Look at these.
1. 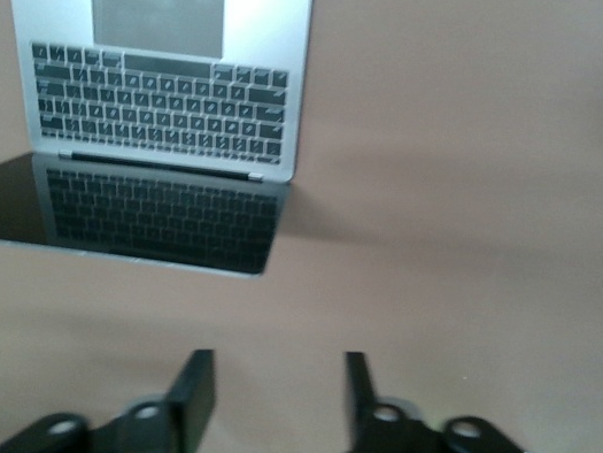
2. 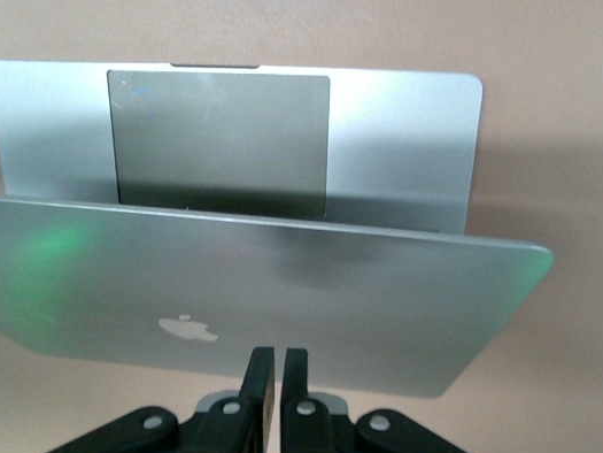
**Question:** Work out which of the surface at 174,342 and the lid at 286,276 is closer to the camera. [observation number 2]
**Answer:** the lid at 286,276

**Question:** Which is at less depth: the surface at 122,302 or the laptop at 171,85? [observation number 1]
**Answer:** the laptop at 171,85

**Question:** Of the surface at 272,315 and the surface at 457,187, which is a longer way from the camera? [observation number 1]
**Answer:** the surface at 272,315

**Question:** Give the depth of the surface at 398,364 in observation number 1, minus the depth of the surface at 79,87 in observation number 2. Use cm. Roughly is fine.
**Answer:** 33 centimeters

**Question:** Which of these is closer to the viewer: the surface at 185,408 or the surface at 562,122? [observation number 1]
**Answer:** the surface at 185,408

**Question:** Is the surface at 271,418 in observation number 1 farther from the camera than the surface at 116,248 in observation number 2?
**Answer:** yes

